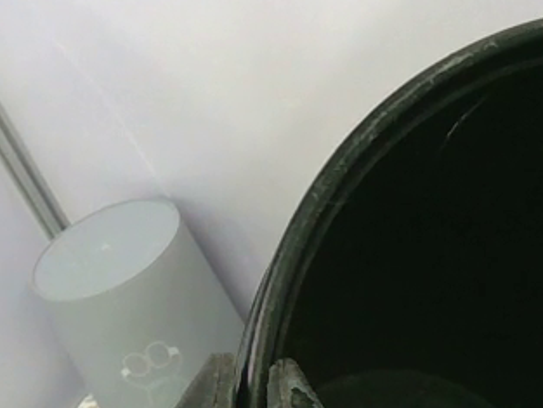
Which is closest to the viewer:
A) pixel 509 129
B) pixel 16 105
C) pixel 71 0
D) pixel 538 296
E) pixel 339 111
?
pixel 509 129

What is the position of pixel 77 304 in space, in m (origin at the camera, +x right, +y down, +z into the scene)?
(-0.215, 0.112, 0.820)

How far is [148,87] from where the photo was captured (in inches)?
34.43

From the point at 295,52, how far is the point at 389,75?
9.8 centimetres

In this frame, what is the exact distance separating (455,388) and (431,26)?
51.0cm

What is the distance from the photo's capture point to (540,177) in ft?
0.666

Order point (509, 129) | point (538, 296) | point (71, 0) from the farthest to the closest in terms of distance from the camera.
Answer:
1. point (71, 0)
2. point (538, 296)
3. point (509, 129)

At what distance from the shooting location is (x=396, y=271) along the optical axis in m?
0.204

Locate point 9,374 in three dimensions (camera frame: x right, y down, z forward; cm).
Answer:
(-37.4, 24.2, 104.4)

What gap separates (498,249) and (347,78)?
0.552m

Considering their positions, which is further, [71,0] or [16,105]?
[16,105]

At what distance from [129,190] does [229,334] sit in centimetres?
23.5

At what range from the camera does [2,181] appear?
1037 millimetres

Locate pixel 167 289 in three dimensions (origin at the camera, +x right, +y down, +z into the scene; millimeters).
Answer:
(-118, 97, 844)

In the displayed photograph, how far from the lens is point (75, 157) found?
1.005 meters

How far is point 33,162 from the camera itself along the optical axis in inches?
41.51

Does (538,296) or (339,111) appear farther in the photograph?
(339,111)

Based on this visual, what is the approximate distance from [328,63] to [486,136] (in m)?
0.564

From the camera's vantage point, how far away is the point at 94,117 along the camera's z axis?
94.5cm

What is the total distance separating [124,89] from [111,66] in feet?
0.094

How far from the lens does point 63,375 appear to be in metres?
1.128

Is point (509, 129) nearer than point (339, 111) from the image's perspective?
Yes

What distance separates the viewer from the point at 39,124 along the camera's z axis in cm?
100.1
